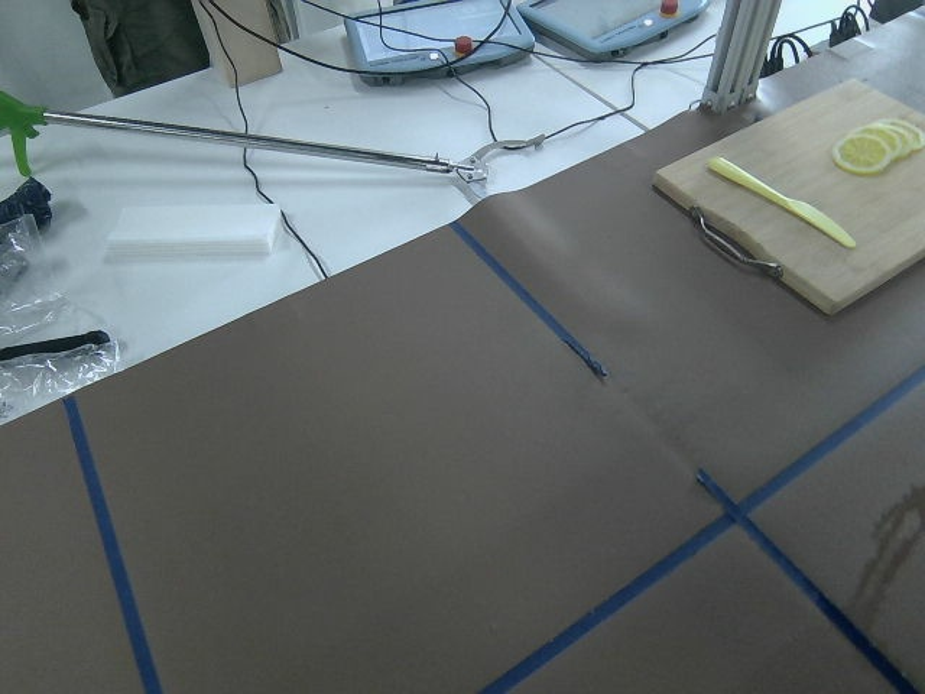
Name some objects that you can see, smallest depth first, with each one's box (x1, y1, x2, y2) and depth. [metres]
clear plastic bag: [0, 340, 119, 422], 0.705 m
yellow plastic knife: [707, 156, 856, 249], 0.722 m
lemon slice: [832, 132, 893, 175], 0.726 m
wooden cutting board: [655, 81, 925, 314], 0.746 m
clear plastic bag: [0, 214, 68, 347], 0.805 m
white rectangular block: [106, 204, 280, 259], 0.862 m
green reacher grabber tool: [0, 91, 487, 184], 0.924 m
light blue control box: [344, 0, 535, 85], 1.115 m
dark green cloth: [71, 0, 210, 97], 1.343 m

